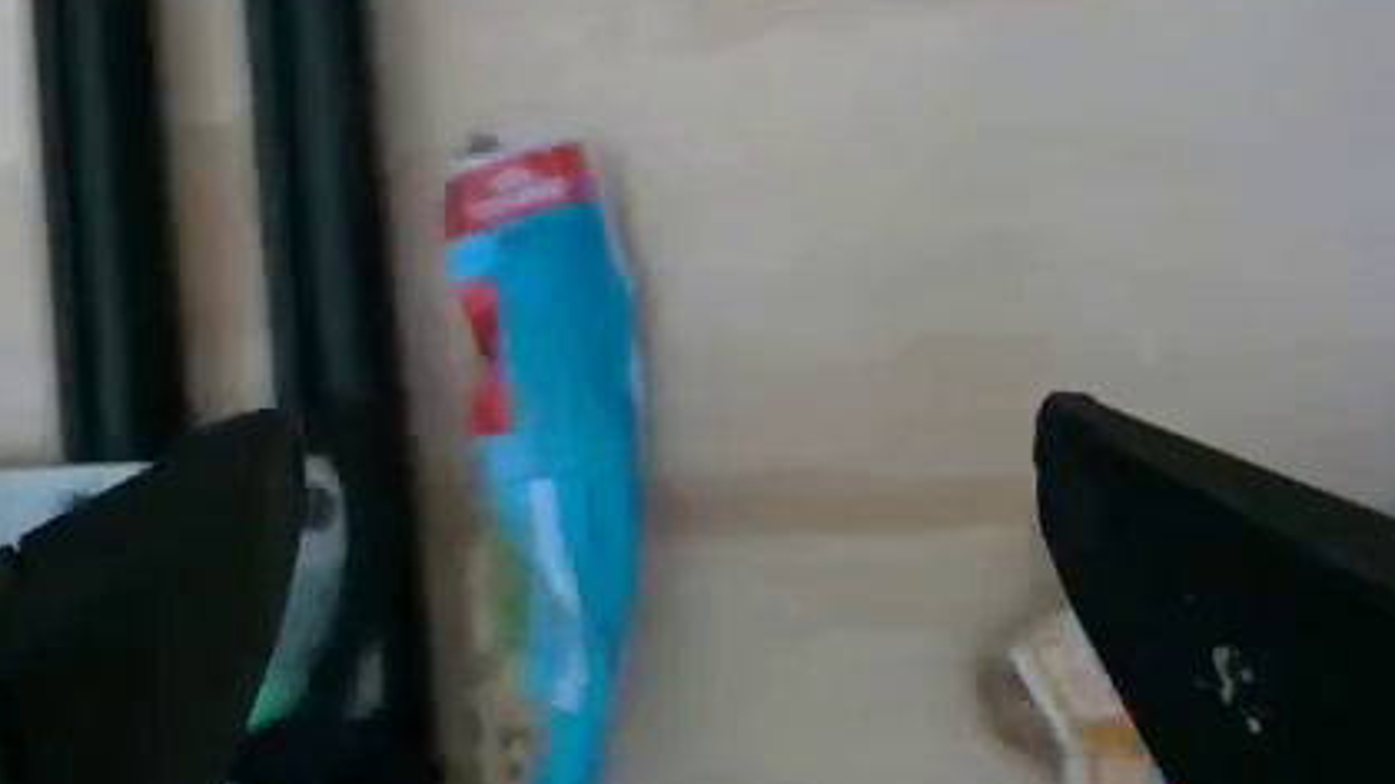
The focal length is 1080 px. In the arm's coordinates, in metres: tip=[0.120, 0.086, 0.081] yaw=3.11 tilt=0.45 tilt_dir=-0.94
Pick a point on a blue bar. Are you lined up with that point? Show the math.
Blue bar: at (546, 466)
Where the gripper would land: (772, 344)
Error right in the image ≈ -0.042 m
Error up in the image ≈ -0.023 m
Image right, in the arm's axes = (cos(yaw), sin(yaw)) = (cos(3.11), sin(3.11)) = (-1.000, 0.032)
Image up, in the arm's axes = (-sin(yaw), cos(yaw)) = (-0.032, -1.000)
Move = error right × image right + error up × image up = -0.042 × (-1.000, 0.032) + (-0.023) × (-0.032, -1.000) = (0.043, 0.022) m
New position = tip + move = (0.120, 0.086) + (0.043, 0.022) = (0.163, 0.108) m
Length of the move = √(0.043² + 0.022²) = 0.048 m
Lined up (within 0.02 m)? 0.048 ≥ 0.02, so no
